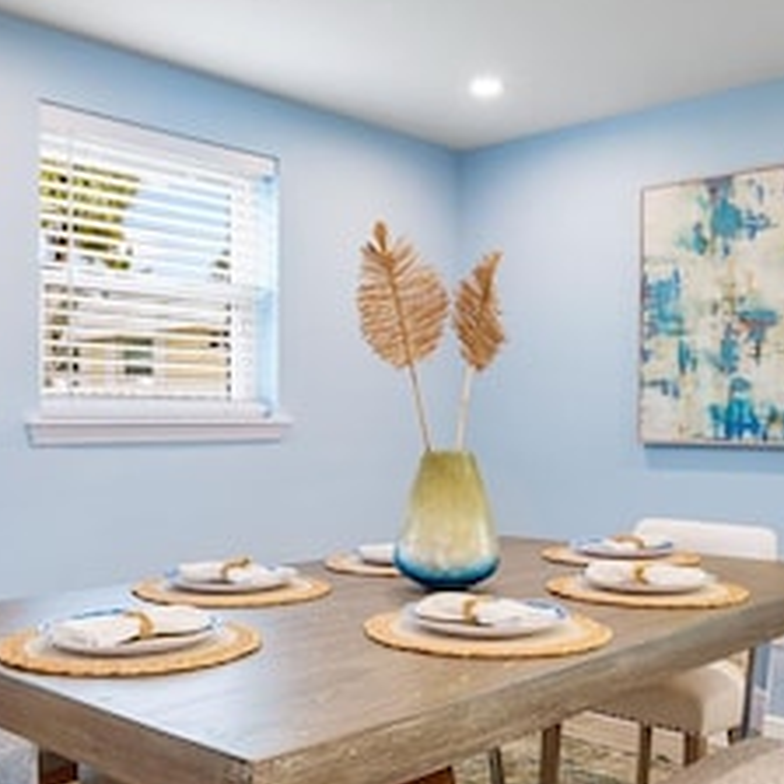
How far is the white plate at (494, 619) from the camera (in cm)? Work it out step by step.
Edge pixels: (402, 612), (565, 622)
Actual span ≈ 25.7 cm
Span in the image = sqrt((565 - 402)^2 + (622 - 612)^2) = 163 px
Focal length ≈ 1020 px
Distance from the camera = focal length * actual span / span in the image = 1020 * 25.7 / 163 = 160.8 cm
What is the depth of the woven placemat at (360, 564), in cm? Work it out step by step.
Edge pixels: (322, 560), (397, 569)
Actual span ≈ 17.5 cm
Span in the image = sqrt((397 - 322)^2 + (569 - 560)^2) = 76 px
Distance from the camera = focal length * actual span / span in the image = 1020 * 17.5 / 76 = 234.9 cm
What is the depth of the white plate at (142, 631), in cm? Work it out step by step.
Edge pixels: (43, 645), (219, 620)
Actual span ≈ 25.9 cm
Span in the image = sqrt((219 - 43)^2 + (645 - 620)^2) = 178 px
Distance from the camera = focal length * actual span / span in the image = 1020 * 25.9 / 178 = 148.4 cm
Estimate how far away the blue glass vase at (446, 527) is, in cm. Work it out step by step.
Edge pixels: (446, 448), (446, 590)
Actual span ≈ 27.7 cm
Span in the image = 590 - 448 = 142 px
Distance from the camera = focal length * actual span / span in the image = 1020 * 27.7 / 142 = 199.0 cm
